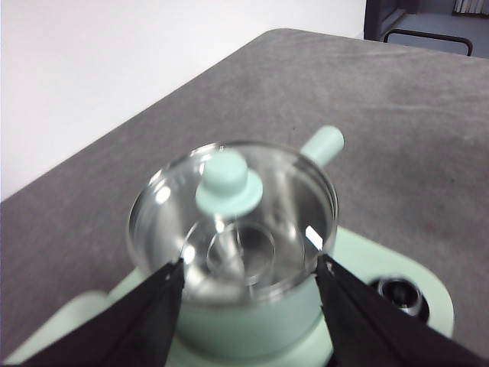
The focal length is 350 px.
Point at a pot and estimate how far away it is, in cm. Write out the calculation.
Position in the image: (245, 209)
Edge pixels: (128, 231), (331, 246)
Size in pixels = √((331 − 128)² + (246 − 231)²) = 204 px
Physical size ≈ 14.8 cm
Distance from the camera = focal length × physical size / size in pixels = 350 × 14.8 / 204 = 25.4 cm
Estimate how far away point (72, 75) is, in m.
0.546
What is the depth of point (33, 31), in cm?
48.1
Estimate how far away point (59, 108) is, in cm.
54.8
